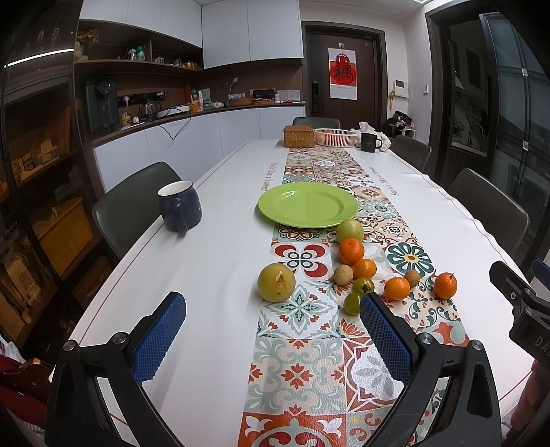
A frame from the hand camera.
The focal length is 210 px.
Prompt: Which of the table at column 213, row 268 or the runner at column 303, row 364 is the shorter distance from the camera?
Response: the runner

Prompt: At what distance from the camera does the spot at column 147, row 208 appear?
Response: 50.2 centimetres

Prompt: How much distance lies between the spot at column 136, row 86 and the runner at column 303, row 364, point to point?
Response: 199.6 centimetres

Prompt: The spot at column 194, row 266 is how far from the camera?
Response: 33.1 centimetres

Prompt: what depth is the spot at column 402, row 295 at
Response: 23.2 centimetres

